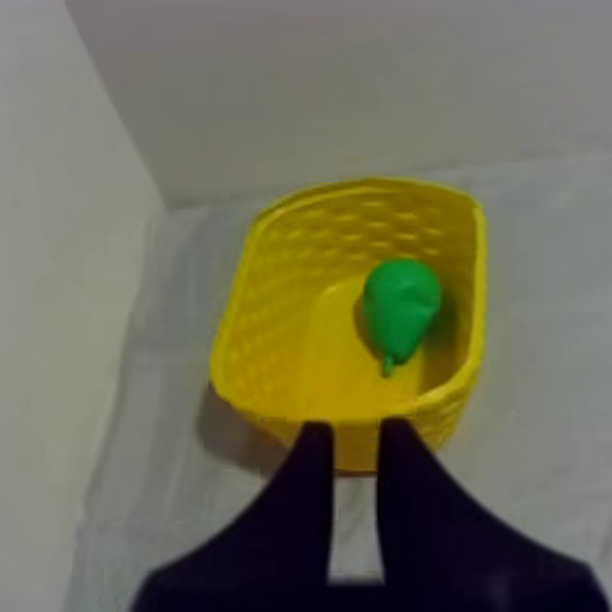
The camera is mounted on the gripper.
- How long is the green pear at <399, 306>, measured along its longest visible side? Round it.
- 9 centimeters end to end.
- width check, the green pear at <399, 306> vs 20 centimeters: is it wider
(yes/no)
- No.
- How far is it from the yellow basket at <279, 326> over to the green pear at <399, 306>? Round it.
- About 11 centimeters, straight-line.
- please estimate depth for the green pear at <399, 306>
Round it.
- Approximately 53 centimeters.
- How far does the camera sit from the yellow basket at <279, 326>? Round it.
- Its depth is about 55 centimeters.
